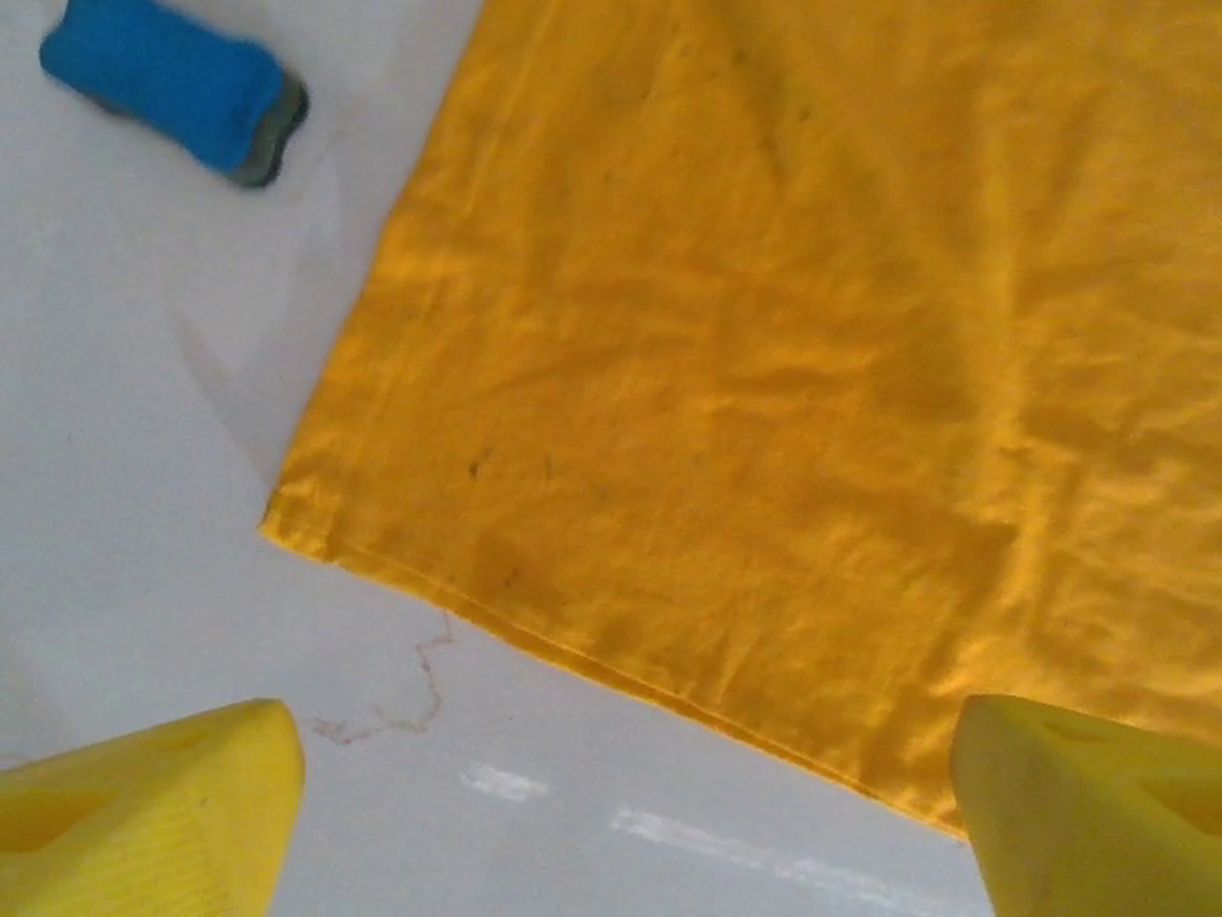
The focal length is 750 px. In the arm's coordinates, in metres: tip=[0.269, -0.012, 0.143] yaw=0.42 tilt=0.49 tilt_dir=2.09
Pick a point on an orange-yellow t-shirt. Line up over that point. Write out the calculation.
Orange-yellow t-shirt: pixel (802, 344)
Going straight down, the gripper lands at: (647, 595)
Gap right in the image ≈ 0.045 m
Gap up in the image ≈ 0.071 m
Image right, in the arm's axes = (cos(yaw), sin(yaw)) = (cos(0.42), sin(0.42)) = (0.913, 0.408)
Image up, in the arm's axes = (-sin(yaw), cos(yaw)) = (-0.408, 0.913)
Move = gap right × image right + gap up × image up = 0.045 × (0.913, 0.408) + 0.071 × (-0.408, 0.913) = (0.012, 0.083) m
New position = tip + move = (0.269, -0.012) + (0.012, 0.083) = (0.281, 0.071) m
Length of the move = √(0.012² + 0.083²) = 0.084 m
Lined up to begin with (within 0.02 m)? 0.084 ≥ 0.02, so no
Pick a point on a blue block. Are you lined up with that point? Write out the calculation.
Blue block: pixel (163, 79)
Going straight down, the gripper lands at: (647, 595)
Gap right in the image ≈ -0.132 m
Gap up in the image ≈ 0.148 m
Image right, in the arm's axes = (cos(yaw), sin(yaw)) = (cos(0.42), sin(0.42)) = (0.913, 0.408)
Image up, in the arm's axes = (-sin(yaw), cos(yaw)) = (-0.408, 0.913)
Move = gap right × image right + gap up × image up = -0.132 × (0.913, 0.408) + 0.148 × (-0.408, 0.913) = (-0.181, 0.081) m
New position = tip + move = (0.269, -0.012) + (-0.181, 0.081) = (0.088, 0.069) m
Length of the move = √((-0.181)² + 0.081²) = 0.198 m
Lined up (within 0.02 m)? 0.198 ≥ 0.02, so no
